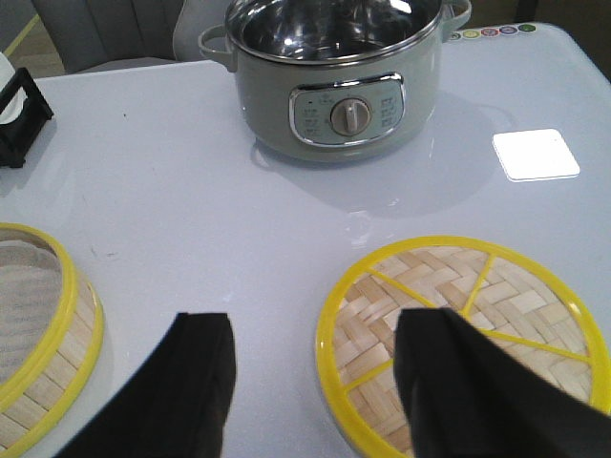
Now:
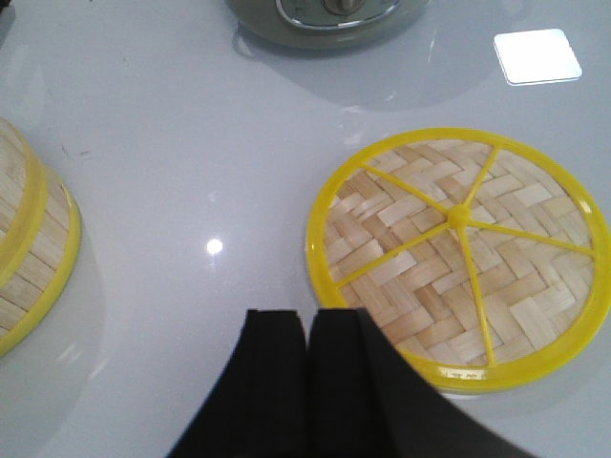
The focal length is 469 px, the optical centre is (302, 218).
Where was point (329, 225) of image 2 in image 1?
[338, 328]
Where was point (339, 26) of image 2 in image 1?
[346, 144]
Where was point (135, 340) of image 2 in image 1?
hidden
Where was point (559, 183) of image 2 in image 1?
[553, 291]
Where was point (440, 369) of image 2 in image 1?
out of view
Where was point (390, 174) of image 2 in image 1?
[394, 279]
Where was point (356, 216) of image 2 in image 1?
[363, 319]
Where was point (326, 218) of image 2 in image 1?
[334, 320]
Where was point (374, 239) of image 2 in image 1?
[381, 343]
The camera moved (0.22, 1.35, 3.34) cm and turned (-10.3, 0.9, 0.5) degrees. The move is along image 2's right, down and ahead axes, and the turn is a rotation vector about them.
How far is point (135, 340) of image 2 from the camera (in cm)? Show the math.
Same point in image 1: hidden, so can't triangulate
Depth by eye: about 35.6 cm
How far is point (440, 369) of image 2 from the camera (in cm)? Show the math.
Same point in image 1: out of view, so can't triangulate
Depth by eye: about 30.4 cm
